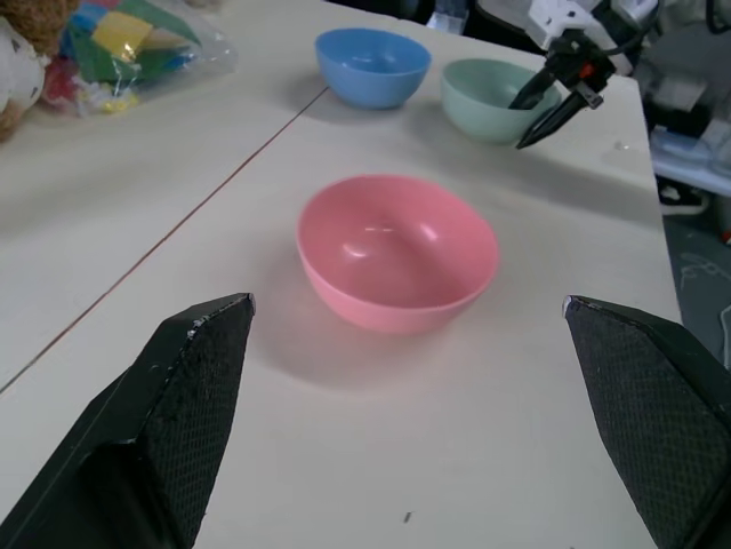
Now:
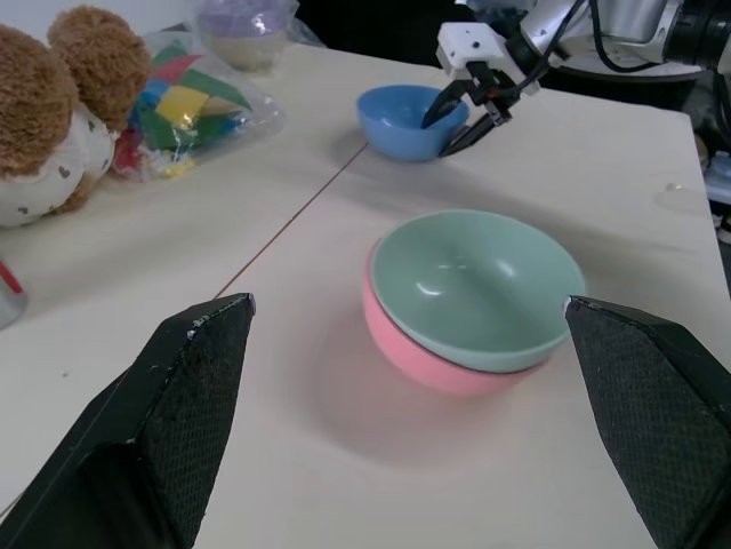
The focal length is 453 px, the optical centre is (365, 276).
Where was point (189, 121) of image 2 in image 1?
[130, 53]
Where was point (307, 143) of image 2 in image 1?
[262, 85]
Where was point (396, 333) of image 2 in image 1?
moved
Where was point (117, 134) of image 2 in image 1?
[47, 59]
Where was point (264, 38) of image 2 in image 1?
out of view
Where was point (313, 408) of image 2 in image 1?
[268, 351]
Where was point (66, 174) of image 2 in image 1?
out of view
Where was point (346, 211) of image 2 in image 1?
[302, 156]
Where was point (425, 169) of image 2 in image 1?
[384, 119]
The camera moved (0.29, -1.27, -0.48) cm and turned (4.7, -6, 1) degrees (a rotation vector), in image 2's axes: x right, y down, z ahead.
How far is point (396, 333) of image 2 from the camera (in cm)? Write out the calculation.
Same point in image 1: it moved, so can't triangulate
Depth by eye ≈ 24.8 cm
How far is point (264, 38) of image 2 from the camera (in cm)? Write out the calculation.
Same point in image 1: out of view, so can't triangulate
Depth by eye ≈ 57.4 cm
